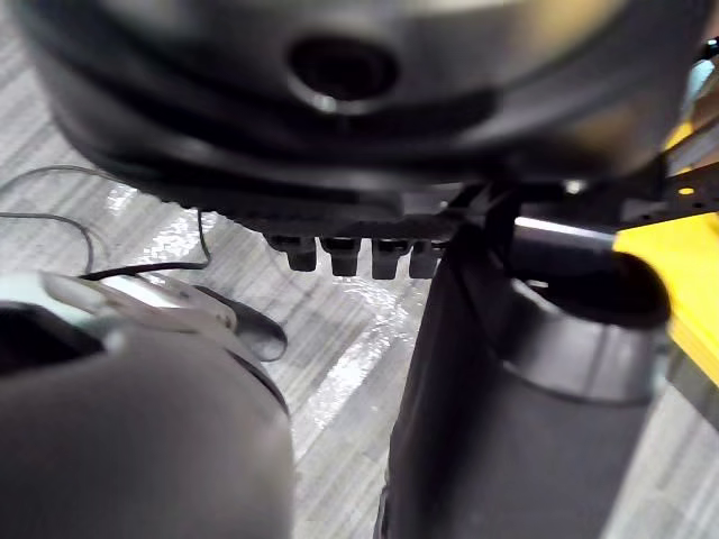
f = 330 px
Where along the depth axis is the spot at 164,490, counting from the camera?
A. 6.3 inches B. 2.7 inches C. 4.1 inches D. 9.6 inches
C
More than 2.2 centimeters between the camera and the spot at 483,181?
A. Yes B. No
A
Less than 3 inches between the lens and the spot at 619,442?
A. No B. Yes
B
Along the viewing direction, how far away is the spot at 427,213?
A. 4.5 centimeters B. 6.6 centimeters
B
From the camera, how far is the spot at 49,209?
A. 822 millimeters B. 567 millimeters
B
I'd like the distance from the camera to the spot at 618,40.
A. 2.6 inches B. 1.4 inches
B
